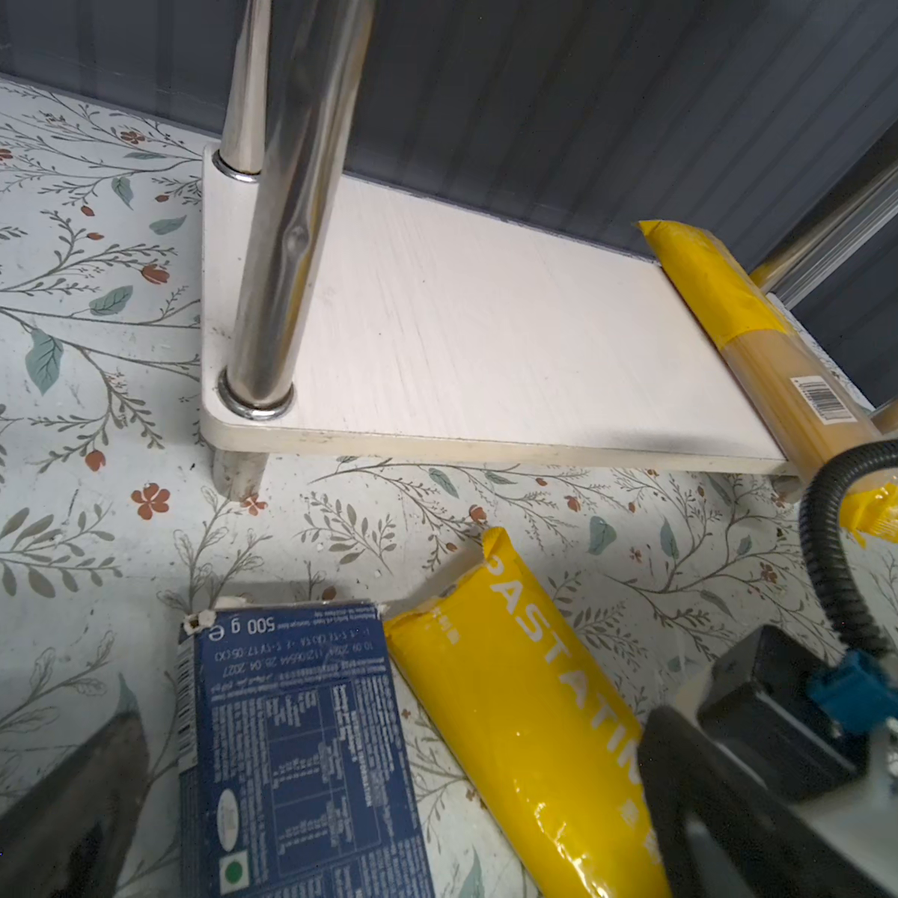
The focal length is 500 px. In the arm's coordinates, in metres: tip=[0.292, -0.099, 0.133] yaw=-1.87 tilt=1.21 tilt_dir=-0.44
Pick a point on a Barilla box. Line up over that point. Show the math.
Barilla box: pixel (295, 780)
Where the gripper would land: (296, 804)
Gap right in the image ≈ -0.001 m
Gap up in the image ≈ 0.006 m
Image right, in the arm's axes = (cos(yaw), sin(yaw)) = (cos(-1.87), sin(-1.87)) = (-0.295, -0.956)
Image up, in the arm's axes = (-sin(yaw), cos(yaw)) = (0.956, -0.295)
Move = gap right × image right + gap up × image up = -0.001 × (-0.295, -0.956) + 0.006 × (0.956, -0.295) = (0.006, -0.001) m
Goal = tip + move = (0.292, -0.099) + (0.006, -0.001) = (0.298, -0.100) m
Distance to move = √(0.006² + (-0.001)²) = 0.006 m
Lined up already (within 0.02 m)? 0.006 < 0.02, so yes
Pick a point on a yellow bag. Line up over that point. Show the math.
Yellow bag: pixel (535, 721)
Where the gripper would land: (296, 804)
Gap right in the image ≈ 0.097 m
Gap up in the image ≈ 0.032 m
Image right, in the arm's axes = (cos(yaw), sin(yaw)) = (cos(-1.87), sin(-1.87)) = (-0.295, -0.956)
Image up, in the arm's axes = (-sin(yaw), cos(yaw)) = (0.956, -0.295)
Move = gap right × image right + gap up × image up = 0.097 × (-0.295, -0.956) + 0.032 × (0.956, -0.295) = (0.002, -0.102) m
Goal = tip + move = (0.292, -0.099) + (0.002, -0.102) = (0.294, -0.201) m
Distance to move = √(0.002² + (-0.102)²) = 0.102 m
Lined up already (within 0.02 m)? 0.102 ≥ 0.02, so no
